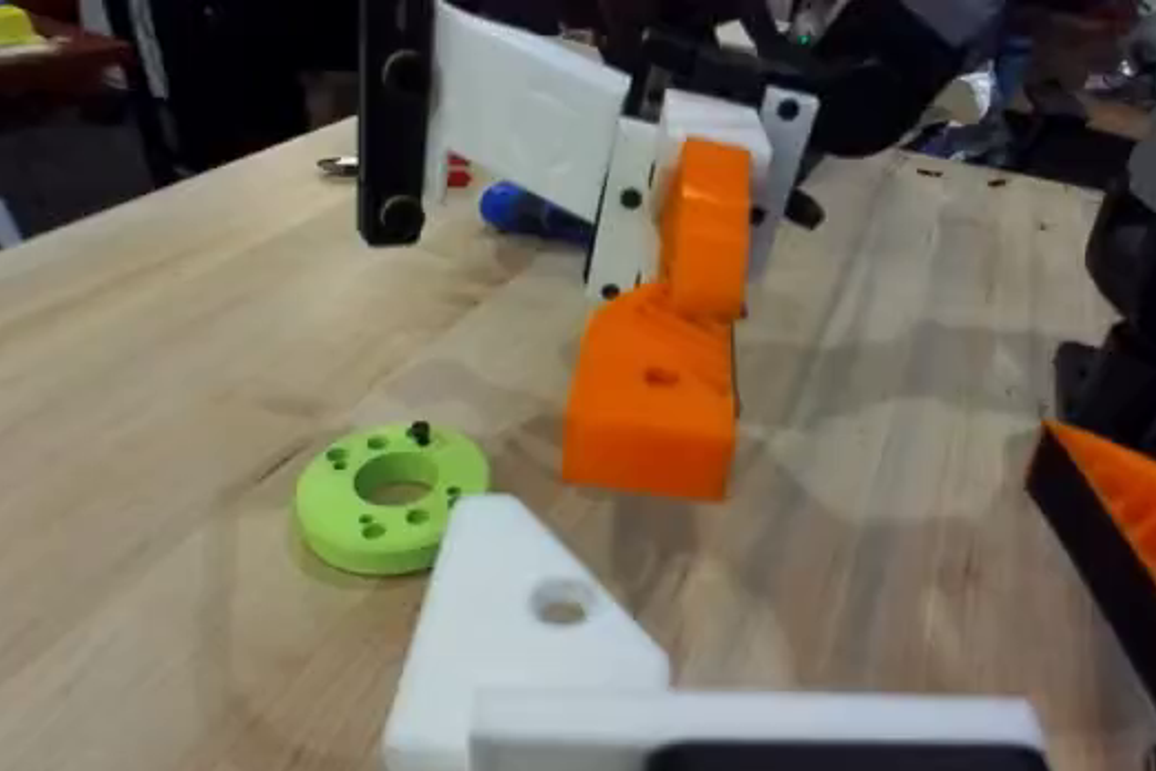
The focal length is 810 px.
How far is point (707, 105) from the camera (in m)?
0.269
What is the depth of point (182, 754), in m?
0.283
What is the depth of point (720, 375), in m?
0.196
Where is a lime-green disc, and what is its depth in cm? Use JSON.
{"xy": [382, 488], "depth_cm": 39.4}
